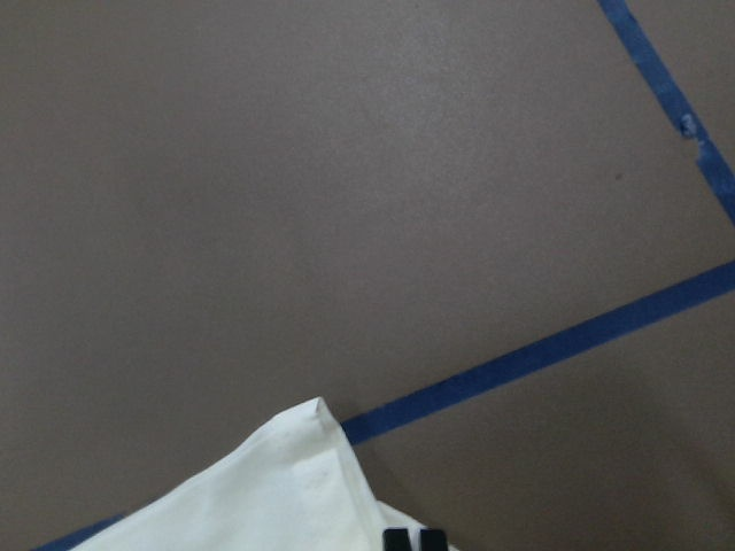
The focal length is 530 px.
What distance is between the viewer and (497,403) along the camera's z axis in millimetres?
199

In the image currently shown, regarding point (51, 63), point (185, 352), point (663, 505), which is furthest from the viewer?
point (51, 63)

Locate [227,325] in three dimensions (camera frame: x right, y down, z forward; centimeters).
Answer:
(-5.9, 2.2, 22.2)

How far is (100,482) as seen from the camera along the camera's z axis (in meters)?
0.215

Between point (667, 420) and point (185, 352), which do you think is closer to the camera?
point (667, 420)

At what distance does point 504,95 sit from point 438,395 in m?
0.128

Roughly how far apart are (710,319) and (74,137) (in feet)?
0.935

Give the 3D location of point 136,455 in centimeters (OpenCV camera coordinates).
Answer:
(-9.5, 7.4, 21.5)

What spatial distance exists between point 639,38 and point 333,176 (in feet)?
0.462

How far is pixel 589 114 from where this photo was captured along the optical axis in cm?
21.8

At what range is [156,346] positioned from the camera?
0.737 ft

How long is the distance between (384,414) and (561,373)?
6.8cm

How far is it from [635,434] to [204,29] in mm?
257

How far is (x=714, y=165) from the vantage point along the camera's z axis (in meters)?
0.206

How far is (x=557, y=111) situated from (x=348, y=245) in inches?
4.06

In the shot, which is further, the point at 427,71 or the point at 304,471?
the point at 427,71

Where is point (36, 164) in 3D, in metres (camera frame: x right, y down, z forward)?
(-0.159, -0.052, 0.253)

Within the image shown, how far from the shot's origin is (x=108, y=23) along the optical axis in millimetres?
266

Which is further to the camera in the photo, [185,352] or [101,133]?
[101,133]

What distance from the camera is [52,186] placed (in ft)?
0.819

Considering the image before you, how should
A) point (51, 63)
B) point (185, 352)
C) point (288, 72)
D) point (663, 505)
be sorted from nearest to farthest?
1. point (663, 505)
2. point (185, 352)
3. point (288, 72)
4. point (51, 63)

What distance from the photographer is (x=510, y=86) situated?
0.742 feet

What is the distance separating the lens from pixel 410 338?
0.210m
